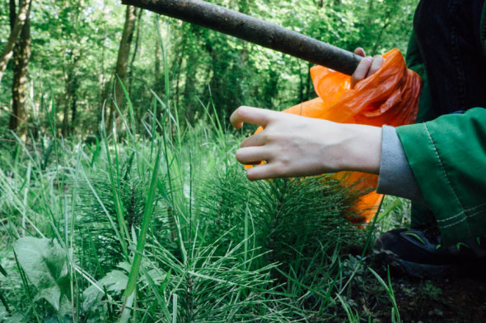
[request] Of the grey sweatshirt cuff seen at (396, 168) and the shoe sole seen at (418, 267), which is a longer way from the camera?
[reply] shoe sole
[request] Next, the distance between the shoe sole seen at (418, 267) and the grey sweatshirt cuff seen at (396, 168). Report lengths in meters. Digits only.
[reply] 0.298
